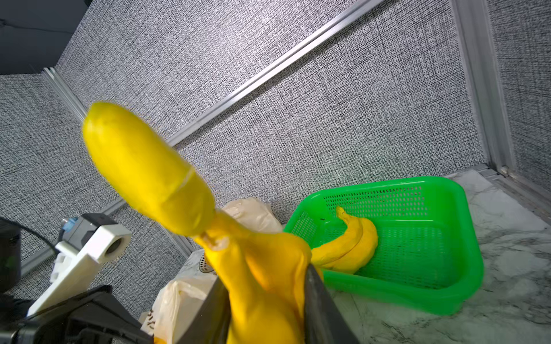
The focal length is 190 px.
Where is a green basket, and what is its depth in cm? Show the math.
Location: (423, 271)
Edge pixels: (375, 182), (390, 302)
Size in pixels = √((390 - 375)² + (302 - 182)²) = 121 px
Actual size ≈ 24.7 cm
Depth = focal length · actual size / size in pixels = 190 · 24.7 / 121 = 38.8 cm
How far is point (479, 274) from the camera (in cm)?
24.6
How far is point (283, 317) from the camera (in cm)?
7.5
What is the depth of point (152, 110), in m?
0.742
